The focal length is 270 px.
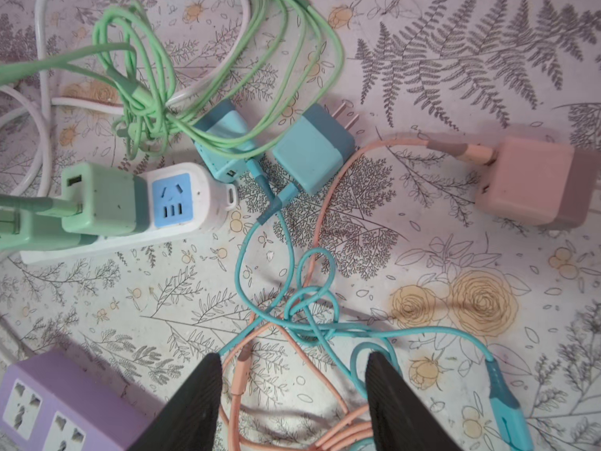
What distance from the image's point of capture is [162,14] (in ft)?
0.827

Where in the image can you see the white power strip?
(202,197)

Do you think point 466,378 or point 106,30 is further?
point 466,378

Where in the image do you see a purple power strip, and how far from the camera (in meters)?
(71, 401), 0.205 meters

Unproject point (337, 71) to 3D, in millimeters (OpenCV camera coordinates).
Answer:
(29, -113, 207)

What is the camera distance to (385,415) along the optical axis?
0.081 meters

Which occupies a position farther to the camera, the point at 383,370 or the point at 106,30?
the point at 106,30

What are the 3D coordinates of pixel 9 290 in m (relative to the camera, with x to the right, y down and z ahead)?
(-0.302, 0.063, 0.267)

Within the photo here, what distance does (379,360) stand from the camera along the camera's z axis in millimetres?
90

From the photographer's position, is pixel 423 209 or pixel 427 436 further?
pixel 423 209

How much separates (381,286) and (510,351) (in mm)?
84

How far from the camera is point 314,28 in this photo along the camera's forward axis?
0.212 m

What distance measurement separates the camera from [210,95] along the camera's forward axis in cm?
21.2

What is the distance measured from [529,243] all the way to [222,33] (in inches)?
11.23

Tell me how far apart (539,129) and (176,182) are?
0.836 ft

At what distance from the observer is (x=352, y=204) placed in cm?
19.9

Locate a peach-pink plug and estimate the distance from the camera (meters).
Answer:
(530, 180), 0.153 meters

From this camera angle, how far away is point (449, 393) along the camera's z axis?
0.577 ft

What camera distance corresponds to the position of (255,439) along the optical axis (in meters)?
0.201

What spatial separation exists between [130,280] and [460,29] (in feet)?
1.067
